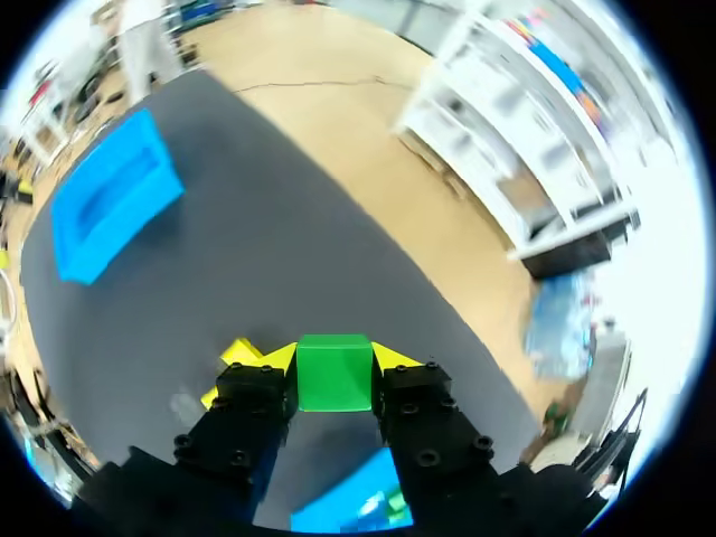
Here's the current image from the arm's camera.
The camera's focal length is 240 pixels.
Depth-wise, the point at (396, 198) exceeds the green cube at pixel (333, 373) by 43.2 inches.
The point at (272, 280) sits 10.3 inches from the camera.
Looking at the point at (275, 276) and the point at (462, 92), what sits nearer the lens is the point at (275, 276).
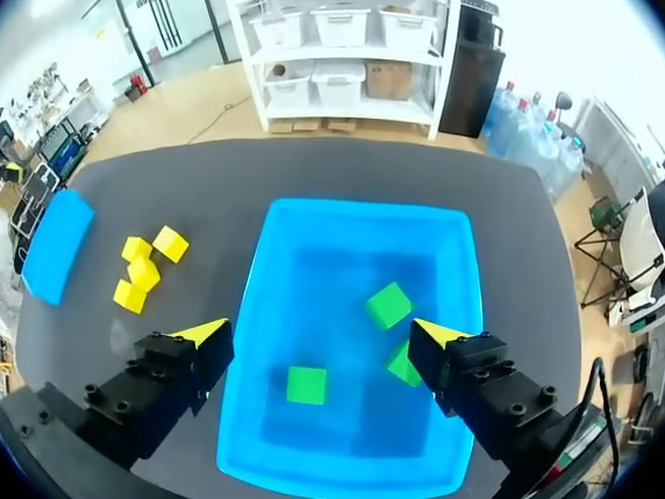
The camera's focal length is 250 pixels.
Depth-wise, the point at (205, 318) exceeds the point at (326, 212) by 1.4 inches.
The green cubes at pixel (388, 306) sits 7.6 inches from the camera.
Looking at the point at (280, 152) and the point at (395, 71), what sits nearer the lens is the point at (280, 152).
